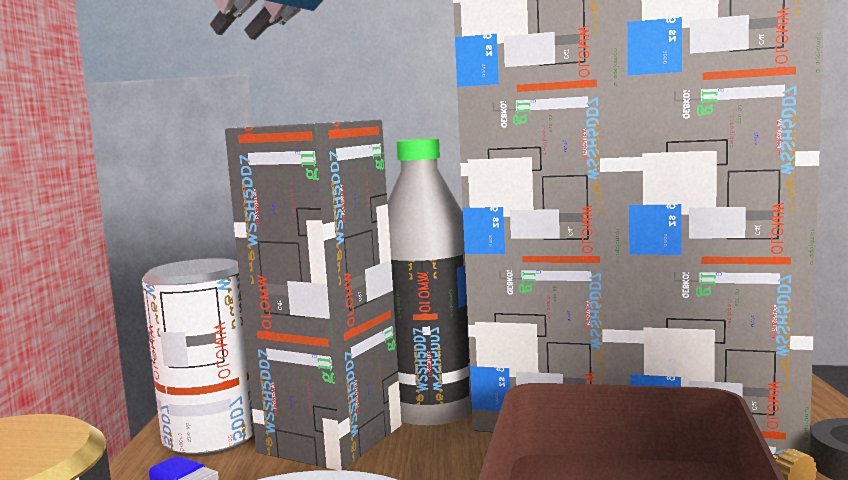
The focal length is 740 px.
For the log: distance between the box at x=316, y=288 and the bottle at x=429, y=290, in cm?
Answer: about 9.1 cm
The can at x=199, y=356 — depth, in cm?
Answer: about 47.5 cm
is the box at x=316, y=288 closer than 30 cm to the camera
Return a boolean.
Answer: false
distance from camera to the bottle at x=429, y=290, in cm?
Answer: about 50.3 cm
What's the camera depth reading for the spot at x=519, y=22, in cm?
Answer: about 44.9 cm
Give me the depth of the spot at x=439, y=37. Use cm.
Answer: about 300.7 cm
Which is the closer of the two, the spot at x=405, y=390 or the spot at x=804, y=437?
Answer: the spot at x=804, y=437
